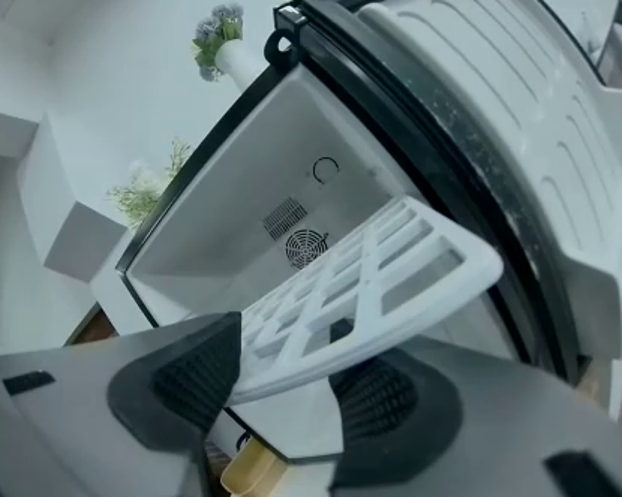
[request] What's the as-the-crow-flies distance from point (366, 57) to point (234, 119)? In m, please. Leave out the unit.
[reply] 0.127
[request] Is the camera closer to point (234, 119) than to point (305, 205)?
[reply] Yes.
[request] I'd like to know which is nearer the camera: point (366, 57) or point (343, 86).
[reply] point (366, 57)
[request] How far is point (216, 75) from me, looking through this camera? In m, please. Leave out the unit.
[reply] 0.372
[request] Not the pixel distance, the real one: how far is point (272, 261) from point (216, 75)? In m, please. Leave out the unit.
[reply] 0.421
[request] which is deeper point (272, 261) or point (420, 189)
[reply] point (272, 261)
